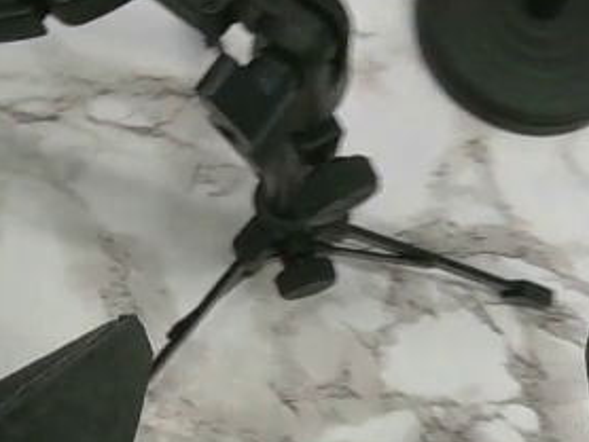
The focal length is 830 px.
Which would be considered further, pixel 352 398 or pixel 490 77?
pixel 490 77

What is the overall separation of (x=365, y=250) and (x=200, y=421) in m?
0.095

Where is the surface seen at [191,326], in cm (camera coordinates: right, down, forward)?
(-4.0, 4.2, 33.8)

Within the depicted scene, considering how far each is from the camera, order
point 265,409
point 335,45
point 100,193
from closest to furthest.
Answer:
1. point 335,45
2. point 265,409
3. point 100,193

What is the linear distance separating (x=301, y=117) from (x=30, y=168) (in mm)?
206

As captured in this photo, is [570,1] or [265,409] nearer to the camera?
[265,409]

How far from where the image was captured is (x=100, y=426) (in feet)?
0.432

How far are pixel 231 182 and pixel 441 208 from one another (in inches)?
3.56

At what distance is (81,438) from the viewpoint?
125mm

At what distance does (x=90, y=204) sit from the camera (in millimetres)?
352

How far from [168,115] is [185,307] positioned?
0.273ft

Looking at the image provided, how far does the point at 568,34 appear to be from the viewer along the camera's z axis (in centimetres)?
36.5

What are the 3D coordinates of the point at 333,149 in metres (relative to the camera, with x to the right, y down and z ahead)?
(0.010, -0.017, 0.202)

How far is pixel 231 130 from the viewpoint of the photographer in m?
0.163

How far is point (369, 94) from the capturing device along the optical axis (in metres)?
0.371

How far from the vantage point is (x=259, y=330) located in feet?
1.116

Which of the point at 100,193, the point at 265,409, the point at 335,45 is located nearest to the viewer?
the point at 335,45

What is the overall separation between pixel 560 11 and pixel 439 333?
0.154 m

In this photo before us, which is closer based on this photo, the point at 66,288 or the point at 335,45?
the point at 335,45

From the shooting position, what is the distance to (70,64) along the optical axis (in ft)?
1.208

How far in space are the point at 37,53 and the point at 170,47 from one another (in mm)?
55

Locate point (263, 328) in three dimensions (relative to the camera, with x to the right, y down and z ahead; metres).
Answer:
(-0.012, 0.044, 0.341)

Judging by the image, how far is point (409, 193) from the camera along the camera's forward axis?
35.9cm
